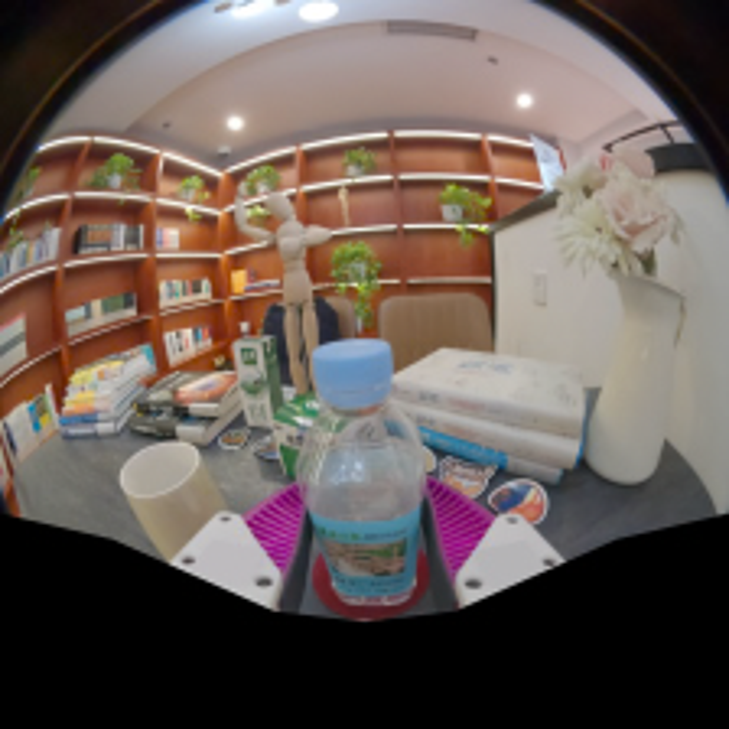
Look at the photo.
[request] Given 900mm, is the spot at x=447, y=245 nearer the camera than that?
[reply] No.
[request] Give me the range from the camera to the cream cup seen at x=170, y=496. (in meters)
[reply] 0.138m.
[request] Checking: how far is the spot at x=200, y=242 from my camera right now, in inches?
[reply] 84.8in.
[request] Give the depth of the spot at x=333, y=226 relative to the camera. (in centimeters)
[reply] 222.6cm.
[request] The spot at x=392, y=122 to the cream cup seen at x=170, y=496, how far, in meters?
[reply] 2.664m.
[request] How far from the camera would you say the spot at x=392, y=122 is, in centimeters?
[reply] 172.0cm.
